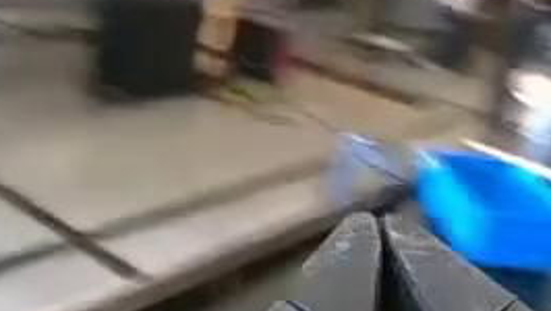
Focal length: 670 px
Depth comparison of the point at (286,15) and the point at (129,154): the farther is the point at (286,15).
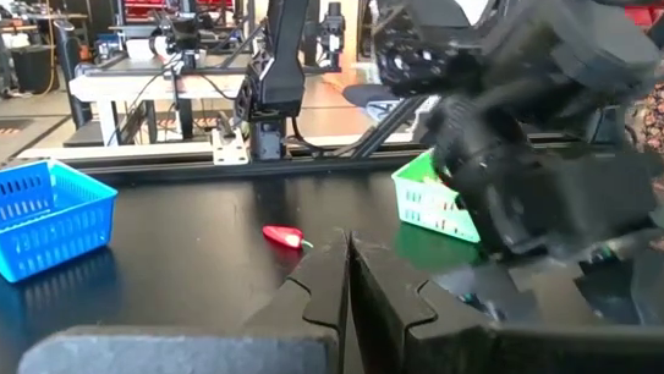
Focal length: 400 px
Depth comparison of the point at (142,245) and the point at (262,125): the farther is the point at (262,125).
